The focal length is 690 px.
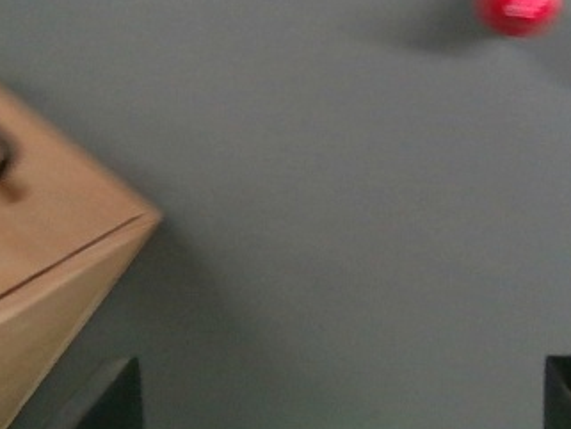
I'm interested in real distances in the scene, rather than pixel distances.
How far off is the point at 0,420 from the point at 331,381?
1.034 feet

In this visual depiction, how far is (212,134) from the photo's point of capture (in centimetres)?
65.3

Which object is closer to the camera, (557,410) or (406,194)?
(557,410)

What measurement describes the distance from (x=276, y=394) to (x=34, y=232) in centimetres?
29.3

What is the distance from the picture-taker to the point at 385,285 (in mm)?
660

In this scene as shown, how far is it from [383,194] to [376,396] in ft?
0.669

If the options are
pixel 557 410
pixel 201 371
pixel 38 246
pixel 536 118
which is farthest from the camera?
pixel 201 371

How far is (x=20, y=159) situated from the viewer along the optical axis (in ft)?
2.035

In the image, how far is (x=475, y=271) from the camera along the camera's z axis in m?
0.638

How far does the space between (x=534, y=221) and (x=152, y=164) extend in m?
0.364

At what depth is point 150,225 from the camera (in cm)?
67.0

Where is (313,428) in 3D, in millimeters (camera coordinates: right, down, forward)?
(31, 212, 716)

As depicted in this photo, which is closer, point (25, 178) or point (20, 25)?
point (25, 178)

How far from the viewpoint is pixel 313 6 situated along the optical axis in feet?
1.974

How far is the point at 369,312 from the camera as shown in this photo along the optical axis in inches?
26.40

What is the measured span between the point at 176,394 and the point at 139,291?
0.372ft

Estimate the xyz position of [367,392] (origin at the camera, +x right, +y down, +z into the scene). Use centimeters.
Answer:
(8.2, 17.4, 69.4)

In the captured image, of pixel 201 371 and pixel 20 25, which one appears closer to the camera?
pixel 20 25

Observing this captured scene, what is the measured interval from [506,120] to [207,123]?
276 millimetres

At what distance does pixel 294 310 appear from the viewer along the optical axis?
0.685m

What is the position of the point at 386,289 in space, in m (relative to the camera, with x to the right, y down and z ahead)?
(0.098, 0.071, 0.660)

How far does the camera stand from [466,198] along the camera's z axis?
621 mm

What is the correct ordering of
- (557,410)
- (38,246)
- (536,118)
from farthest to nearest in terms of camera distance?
(536,118)
(38,246)
(557,410)
